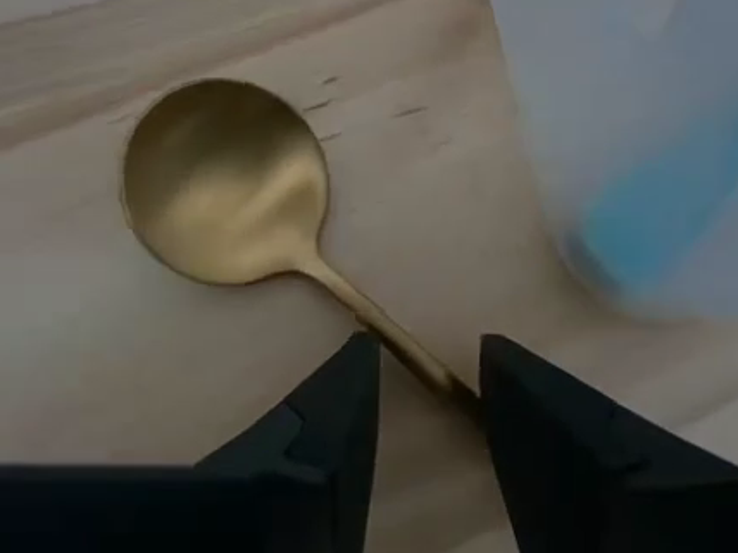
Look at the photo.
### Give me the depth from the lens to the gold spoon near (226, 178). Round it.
~11 cm.

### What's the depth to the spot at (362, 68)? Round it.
~12 cm.

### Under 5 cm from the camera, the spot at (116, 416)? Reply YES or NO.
NO.

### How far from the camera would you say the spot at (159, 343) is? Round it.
~11 cm.

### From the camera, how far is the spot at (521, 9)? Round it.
~12 cm.

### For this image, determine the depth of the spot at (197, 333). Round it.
~11 cm.

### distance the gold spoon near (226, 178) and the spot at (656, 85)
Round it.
~9 cm.

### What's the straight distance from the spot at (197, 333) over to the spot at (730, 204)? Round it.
~11 cm.

